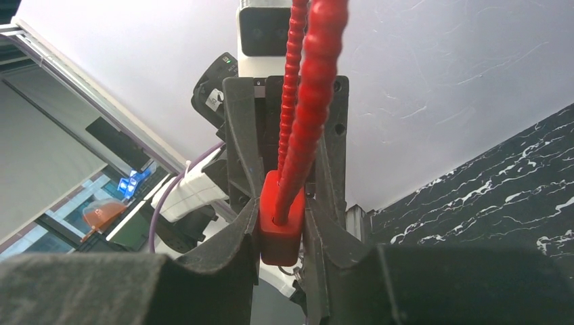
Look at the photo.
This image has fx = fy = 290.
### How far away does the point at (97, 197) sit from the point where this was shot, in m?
Roughly 2.632 m from the viewpoint.

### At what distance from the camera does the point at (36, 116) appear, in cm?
Maybe 263.8 cm.

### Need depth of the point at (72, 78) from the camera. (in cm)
I'd say 71.3 cm.

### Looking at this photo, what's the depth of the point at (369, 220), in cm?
Close to 75.4 cm.

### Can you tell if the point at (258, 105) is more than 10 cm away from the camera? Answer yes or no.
Yes.

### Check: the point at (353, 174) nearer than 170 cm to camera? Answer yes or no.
Yes.

